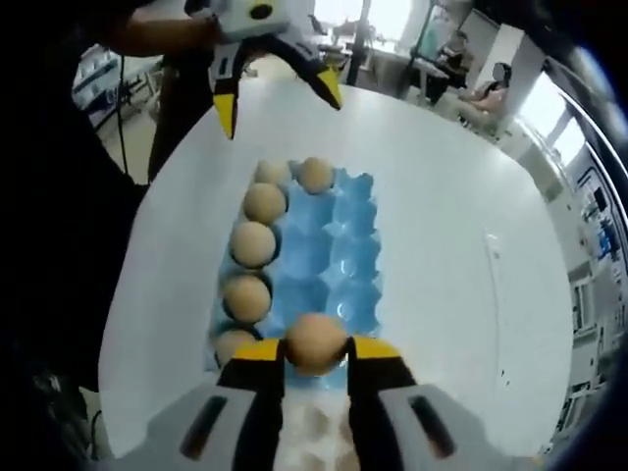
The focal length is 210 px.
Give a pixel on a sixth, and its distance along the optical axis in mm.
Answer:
(315, 175), 220 mm

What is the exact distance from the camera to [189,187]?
0.248 meters

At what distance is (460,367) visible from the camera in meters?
0.174

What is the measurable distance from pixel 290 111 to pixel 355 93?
0.223 m

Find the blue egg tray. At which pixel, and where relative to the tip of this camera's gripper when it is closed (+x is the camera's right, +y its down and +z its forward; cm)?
(348, 257), offset (2.1, -3.9, 7.6)

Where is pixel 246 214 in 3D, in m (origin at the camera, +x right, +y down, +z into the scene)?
(-0.067, -0.026, 0.189)

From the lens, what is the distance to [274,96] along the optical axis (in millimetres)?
392

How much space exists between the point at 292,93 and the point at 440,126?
40.7 cm

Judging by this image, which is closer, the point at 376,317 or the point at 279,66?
the point at 376,317

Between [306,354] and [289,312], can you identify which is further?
[289,312]

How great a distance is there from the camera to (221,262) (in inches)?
8.15

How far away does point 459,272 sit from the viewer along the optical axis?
0.767 ft

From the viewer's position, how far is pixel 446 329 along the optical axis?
0.197 metres

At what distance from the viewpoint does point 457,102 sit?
1.293 metres

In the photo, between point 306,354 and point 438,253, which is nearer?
point 306,354

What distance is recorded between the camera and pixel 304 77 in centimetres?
17.2

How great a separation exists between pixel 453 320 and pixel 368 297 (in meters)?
0.134

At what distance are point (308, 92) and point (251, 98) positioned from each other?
0.461 ft

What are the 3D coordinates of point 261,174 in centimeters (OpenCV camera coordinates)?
(-6.1, -7.4, 21.3)
